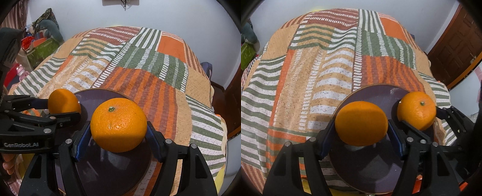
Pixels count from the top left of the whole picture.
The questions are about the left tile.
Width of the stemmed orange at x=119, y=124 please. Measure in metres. 0.062 m wide.
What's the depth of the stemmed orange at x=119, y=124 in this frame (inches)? 3.3 in from the camera.
